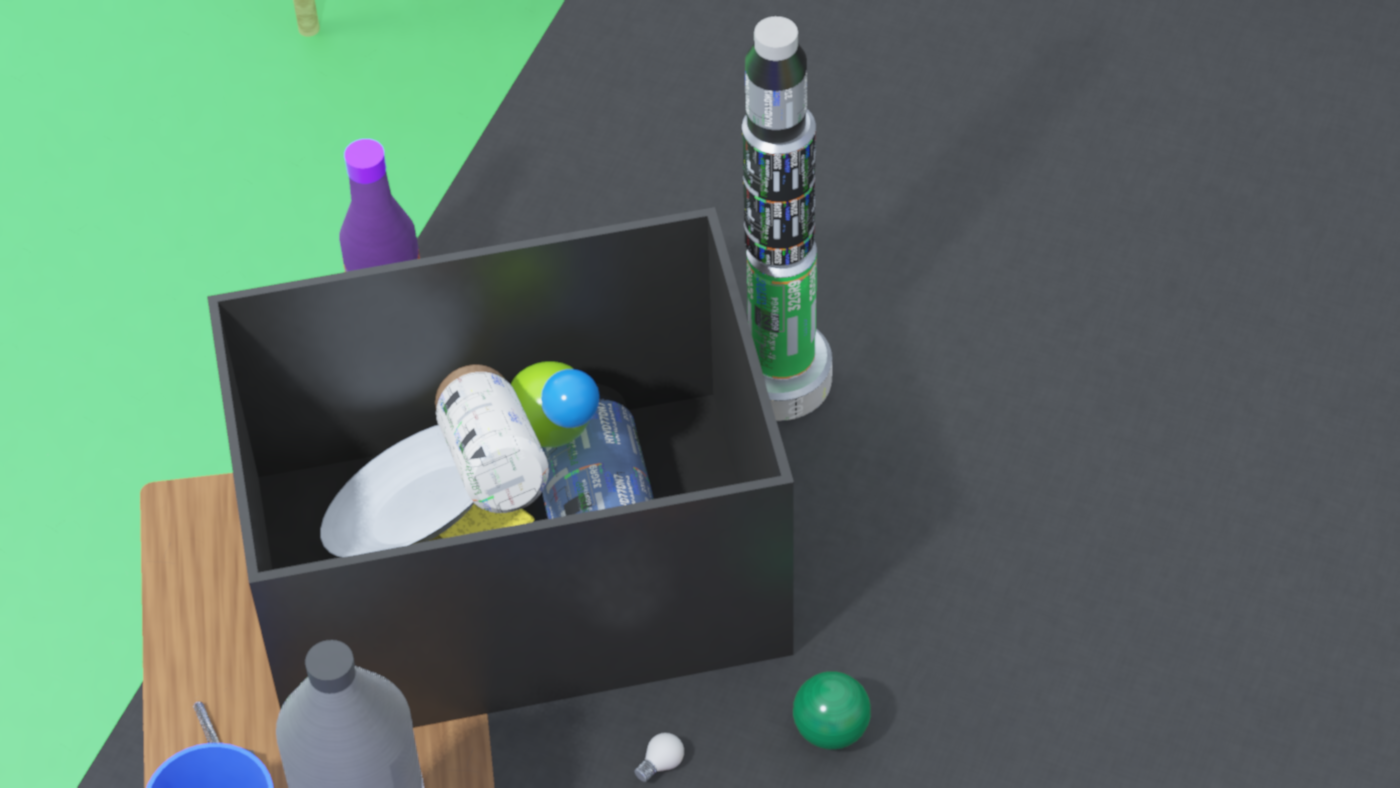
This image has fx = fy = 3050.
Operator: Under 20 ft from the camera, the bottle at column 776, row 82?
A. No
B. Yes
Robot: B
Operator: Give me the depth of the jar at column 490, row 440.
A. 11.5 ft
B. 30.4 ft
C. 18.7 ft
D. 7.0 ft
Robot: D
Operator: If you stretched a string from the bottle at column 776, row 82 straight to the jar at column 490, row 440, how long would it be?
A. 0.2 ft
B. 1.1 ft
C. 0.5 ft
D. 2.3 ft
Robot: B
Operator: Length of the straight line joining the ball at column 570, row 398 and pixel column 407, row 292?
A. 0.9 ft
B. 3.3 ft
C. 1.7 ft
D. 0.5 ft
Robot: D
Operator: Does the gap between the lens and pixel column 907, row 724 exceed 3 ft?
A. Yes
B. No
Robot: A
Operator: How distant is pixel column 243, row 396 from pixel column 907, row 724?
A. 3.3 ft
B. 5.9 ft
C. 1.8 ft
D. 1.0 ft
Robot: C
